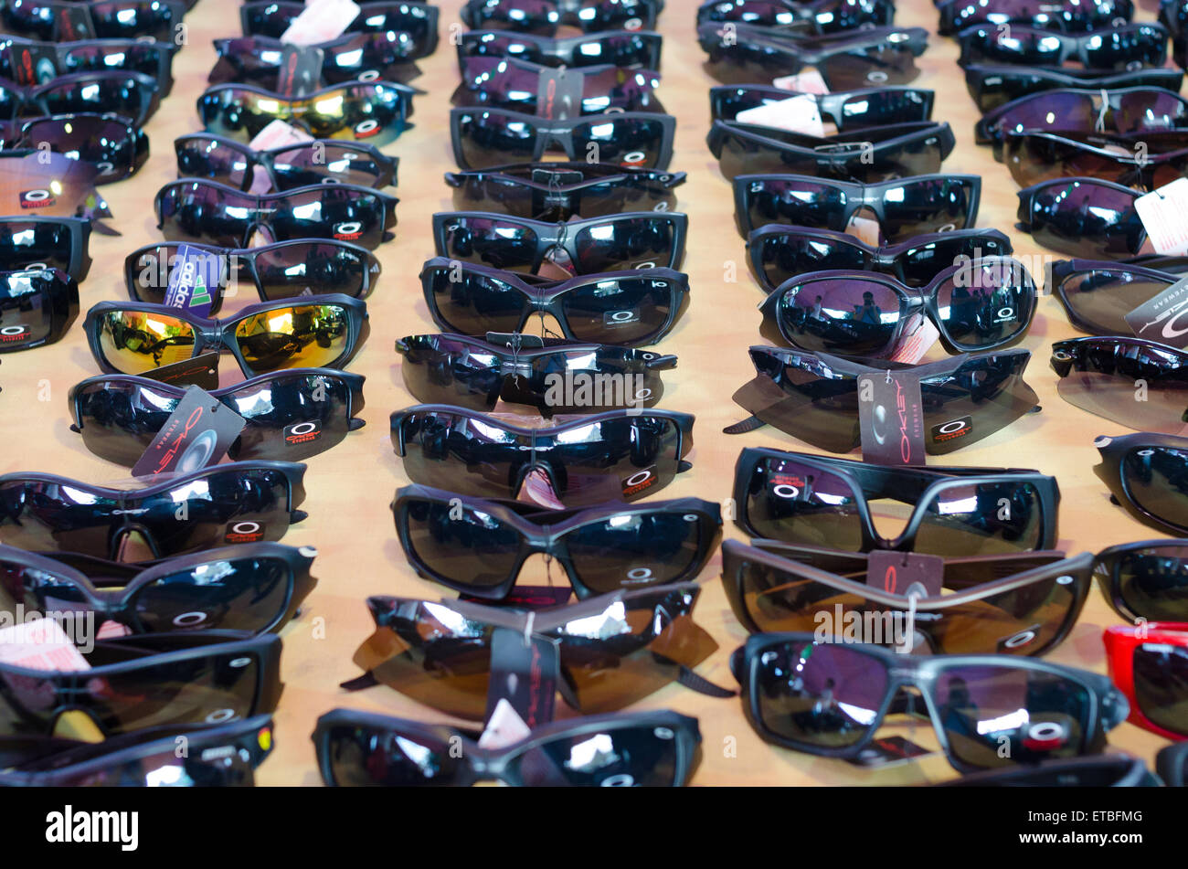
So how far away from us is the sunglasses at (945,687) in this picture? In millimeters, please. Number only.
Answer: 785
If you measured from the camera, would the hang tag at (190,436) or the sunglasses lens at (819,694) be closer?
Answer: sunglasses lens
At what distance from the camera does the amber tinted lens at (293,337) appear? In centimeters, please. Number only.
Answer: 98.8
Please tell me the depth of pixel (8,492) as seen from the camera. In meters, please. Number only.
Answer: 0.880
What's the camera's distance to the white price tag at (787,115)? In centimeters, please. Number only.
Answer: 116.2
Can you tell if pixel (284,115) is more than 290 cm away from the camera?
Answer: No
